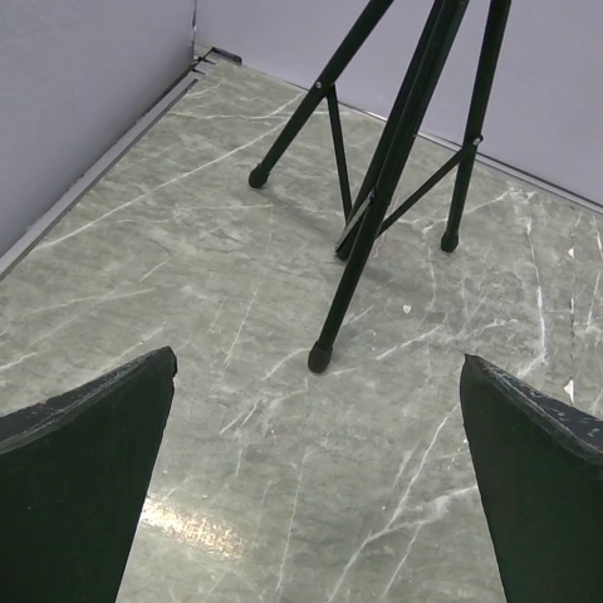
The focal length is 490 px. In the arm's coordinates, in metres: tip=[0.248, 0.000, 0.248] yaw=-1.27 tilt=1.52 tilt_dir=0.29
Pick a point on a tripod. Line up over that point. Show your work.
Tripod: at (367, 222)
Where the gripper would land: (233, 528)
Gap right in the picture ≈ 0.055 m
Gap up in the picture ≈ 0.173 m
Picture right, in the arm's axes = (cos(yaw), sin(yaw)) = (cos(-1.27), sin(-1.27)) = (0.296, -0.955)
Picture up, in the arm's axes = (-sin(yaw), cos(yaw)) = (0.955, 0.296)
Move = gap right · picture right + gap up · picture up = 0.055 · (0.296, -0.955) + 0.173 · (0.955, 0.296) = (0.181, -0.001) m
New position = tip + move = (0.248, 0.000) + (0.181, -0.001) = (0.429, -0.001) m
Distance to move = √(0.181² + (-0.001)²) = 0.181 m
Already lined up (within 0.02 m)? 0.181 ≥ 0.02, so no
